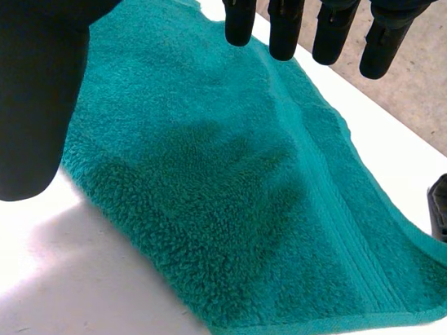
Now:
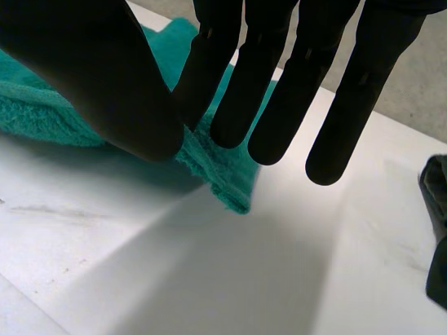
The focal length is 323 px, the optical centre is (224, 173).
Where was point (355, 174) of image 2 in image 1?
[376, 175]
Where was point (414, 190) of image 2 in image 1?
[422, 199]
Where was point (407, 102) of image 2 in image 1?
[432, 119]
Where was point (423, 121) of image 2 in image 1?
[442, 141]
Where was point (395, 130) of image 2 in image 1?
[414, 143]
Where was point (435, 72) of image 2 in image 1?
out of view
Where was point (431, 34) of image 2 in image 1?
out of view
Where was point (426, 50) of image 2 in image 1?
out of view
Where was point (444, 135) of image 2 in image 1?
out of view
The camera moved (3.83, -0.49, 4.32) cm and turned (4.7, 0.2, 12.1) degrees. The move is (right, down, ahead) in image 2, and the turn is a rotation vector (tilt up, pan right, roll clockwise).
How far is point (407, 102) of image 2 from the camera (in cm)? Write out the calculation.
Match in image 1: (432, 119)
Lens distortion: small
With the camera's turn undone = (432, 119) rotated by (-4.7, -0.2, -12.1) degrees = (414, 104)
Shift in x = 414 - 407 = 7 px, too small to triangulate
Depth ≈ 51.4 cm
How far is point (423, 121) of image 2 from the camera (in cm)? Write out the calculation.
Match in image 1: (442, 141)
Lens distortion: small
With the camera's turn undone = (442, 141) rotated by (-4.7, -0.2, -12.1) degrees = (429, 123)
Shift in x = 429 - 423 = 6 px, too small to triangulate
Depth ≈ 51.7 cm
